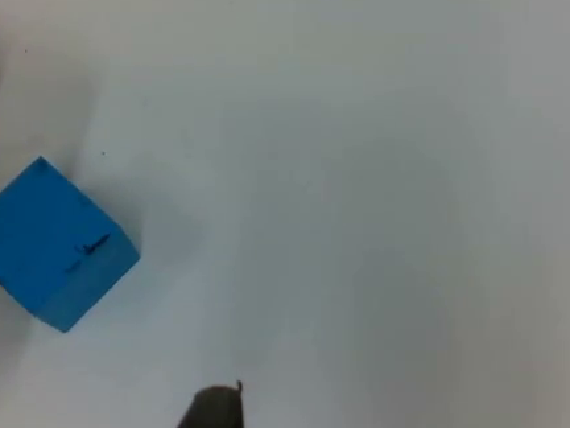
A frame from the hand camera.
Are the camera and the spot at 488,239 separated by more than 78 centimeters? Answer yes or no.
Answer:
no
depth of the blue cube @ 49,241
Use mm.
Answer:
~326 millimeters
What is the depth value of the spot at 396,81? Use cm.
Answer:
~40.3 centimeters
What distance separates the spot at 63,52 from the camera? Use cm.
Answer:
~41.2 centimeters
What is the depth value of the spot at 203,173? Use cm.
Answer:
~38.9 centimeters
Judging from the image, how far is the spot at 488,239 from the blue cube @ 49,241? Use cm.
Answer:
~19.7 centimeters
